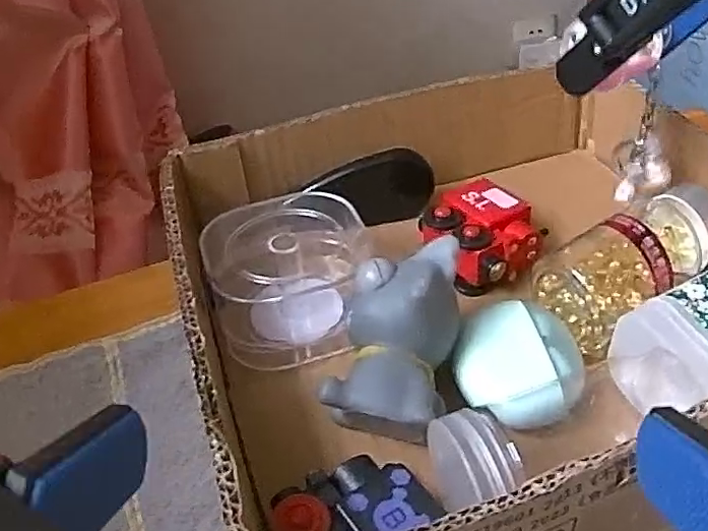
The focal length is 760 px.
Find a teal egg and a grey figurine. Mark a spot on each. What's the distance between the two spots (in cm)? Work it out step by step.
Teal egg: pixel (517, 364), depth ≈ 28.2 cm
Grey figurine: pixel (400, 354), depth ≈ 26.9 cm
Difference in the image plane ≈ 4.5 cm
Depth difference = 28.2 - 26.9 = 1.3 cm
Straight-line distance = sqrt(difference in the image plane^2 + depth difference^2) = sqrt(4.5^2 + 1.3^2) = 4.7 cm
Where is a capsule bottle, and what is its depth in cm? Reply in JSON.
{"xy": [624, 262], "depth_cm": 29.3}
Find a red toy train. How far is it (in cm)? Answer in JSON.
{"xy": [487, 226], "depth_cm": 34.8}
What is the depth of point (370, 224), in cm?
40.1
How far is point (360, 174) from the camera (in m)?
0.384
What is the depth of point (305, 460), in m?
0.278
